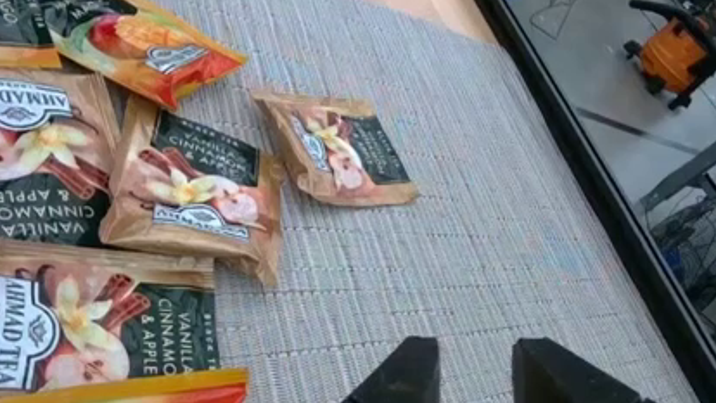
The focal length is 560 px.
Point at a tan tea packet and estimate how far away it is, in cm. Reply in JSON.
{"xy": [198, 180], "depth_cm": 21.3}
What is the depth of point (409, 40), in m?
0.386
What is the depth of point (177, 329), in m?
0.178
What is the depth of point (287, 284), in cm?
21.8
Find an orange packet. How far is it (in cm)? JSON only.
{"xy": [120, 35], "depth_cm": 22.9}
